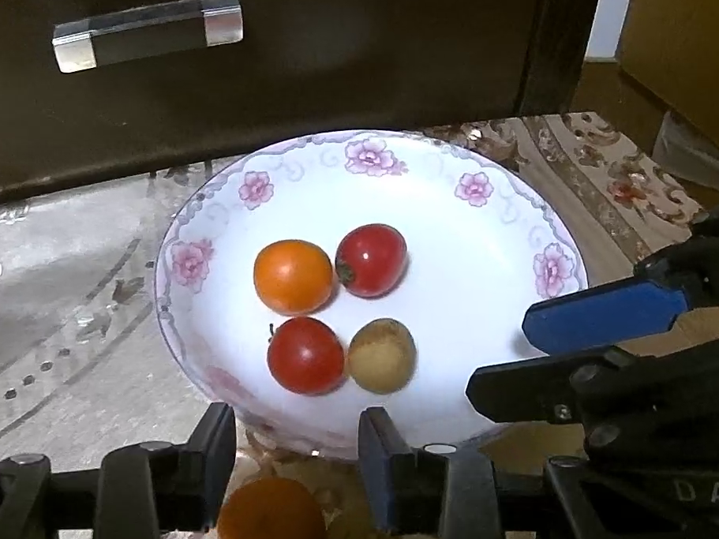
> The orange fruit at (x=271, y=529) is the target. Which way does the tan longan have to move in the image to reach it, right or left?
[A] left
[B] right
A
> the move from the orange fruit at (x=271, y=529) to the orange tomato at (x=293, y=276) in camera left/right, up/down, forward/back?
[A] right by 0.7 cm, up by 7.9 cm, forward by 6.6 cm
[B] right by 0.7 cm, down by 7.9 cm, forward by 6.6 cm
A
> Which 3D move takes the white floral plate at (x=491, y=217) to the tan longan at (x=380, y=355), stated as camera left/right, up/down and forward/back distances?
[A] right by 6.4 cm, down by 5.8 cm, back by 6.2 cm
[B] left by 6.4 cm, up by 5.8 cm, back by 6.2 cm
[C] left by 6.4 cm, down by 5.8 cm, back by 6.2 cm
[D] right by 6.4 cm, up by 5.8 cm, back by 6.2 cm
C
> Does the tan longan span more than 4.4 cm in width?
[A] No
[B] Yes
A
